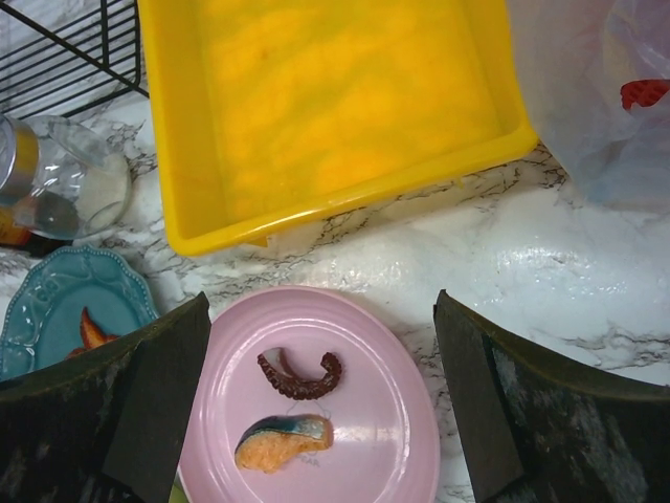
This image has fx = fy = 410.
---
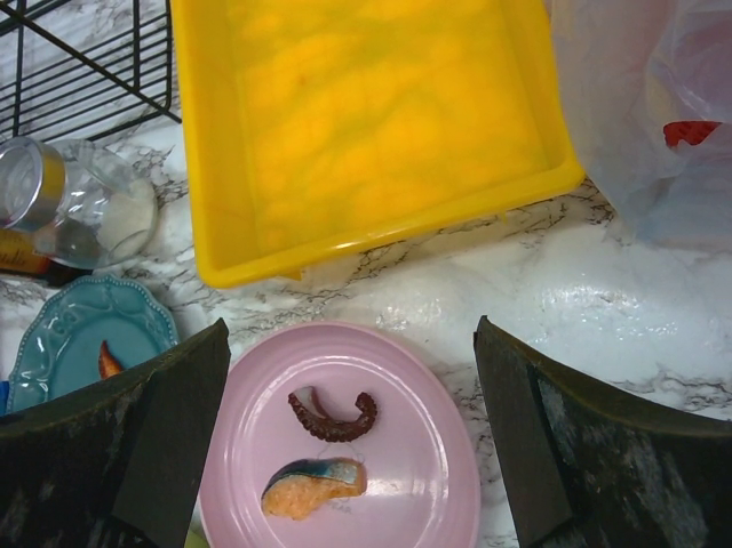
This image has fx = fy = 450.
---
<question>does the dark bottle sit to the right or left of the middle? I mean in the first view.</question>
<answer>left</answer>
